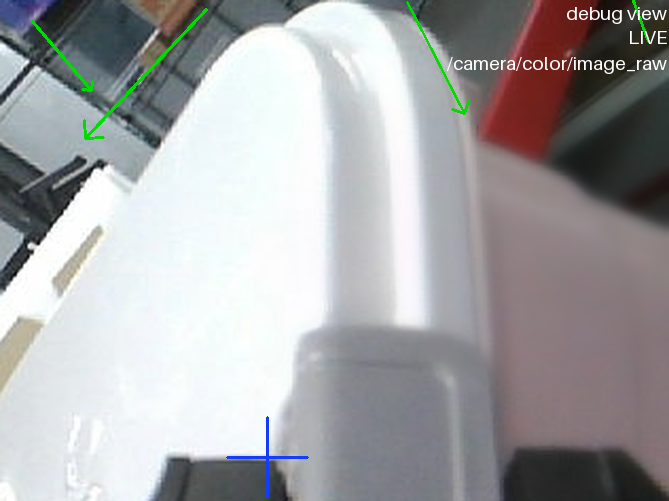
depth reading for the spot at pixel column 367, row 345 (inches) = 4.2
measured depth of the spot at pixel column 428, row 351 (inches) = 4.1
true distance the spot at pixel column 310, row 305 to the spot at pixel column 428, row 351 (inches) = 0.7
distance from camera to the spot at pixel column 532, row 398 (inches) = 4.5
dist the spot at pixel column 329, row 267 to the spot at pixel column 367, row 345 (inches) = 0.4
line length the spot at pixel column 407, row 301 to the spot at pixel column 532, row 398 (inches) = 0.8
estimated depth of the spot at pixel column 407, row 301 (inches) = 4.2
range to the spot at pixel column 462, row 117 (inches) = 5.0
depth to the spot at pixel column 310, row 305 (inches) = 4.6
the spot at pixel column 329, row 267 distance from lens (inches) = 4.4
